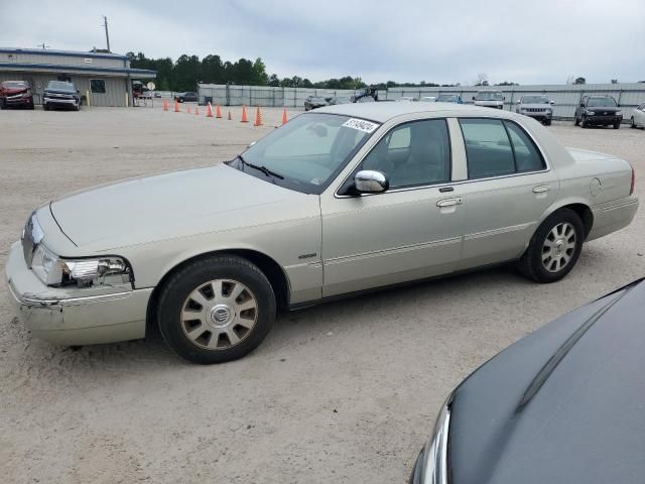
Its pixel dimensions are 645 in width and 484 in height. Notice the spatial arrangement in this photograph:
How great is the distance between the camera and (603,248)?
5781mm

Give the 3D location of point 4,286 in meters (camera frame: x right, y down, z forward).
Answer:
(-2.55, 0.36, 4.31)

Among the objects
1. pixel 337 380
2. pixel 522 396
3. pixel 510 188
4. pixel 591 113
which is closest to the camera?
pixel 522 396

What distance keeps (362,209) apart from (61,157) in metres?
10.4

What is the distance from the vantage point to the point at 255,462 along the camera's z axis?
2.50 m

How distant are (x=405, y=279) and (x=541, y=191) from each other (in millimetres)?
1416

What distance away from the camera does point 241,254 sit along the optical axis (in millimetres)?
3291

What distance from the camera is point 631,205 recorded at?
4992mm

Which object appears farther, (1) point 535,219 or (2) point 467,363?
(1) point 535,219

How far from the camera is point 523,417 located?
5.13ft

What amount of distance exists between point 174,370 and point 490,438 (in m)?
2.20

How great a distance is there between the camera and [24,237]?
11.4ft

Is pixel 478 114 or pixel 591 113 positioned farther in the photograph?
pixel 591 113

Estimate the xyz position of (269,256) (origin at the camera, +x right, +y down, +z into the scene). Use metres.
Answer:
(-0.32, 0.09, 3.30)

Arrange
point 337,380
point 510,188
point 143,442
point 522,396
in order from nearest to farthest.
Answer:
1. point 522,396
2. point 143,442
3. point 337,380
4. point 510,188

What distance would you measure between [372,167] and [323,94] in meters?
59.7

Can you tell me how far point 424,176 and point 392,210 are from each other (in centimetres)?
45

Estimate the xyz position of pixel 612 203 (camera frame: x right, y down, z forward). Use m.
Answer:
(2.60, -0.35, 4.84)

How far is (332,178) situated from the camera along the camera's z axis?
3549 mm

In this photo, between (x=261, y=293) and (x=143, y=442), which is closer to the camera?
(x=143, y=442)

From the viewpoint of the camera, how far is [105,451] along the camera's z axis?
256 cm

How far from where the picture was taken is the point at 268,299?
10.9 feet

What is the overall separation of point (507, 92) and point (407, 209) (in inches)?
1635
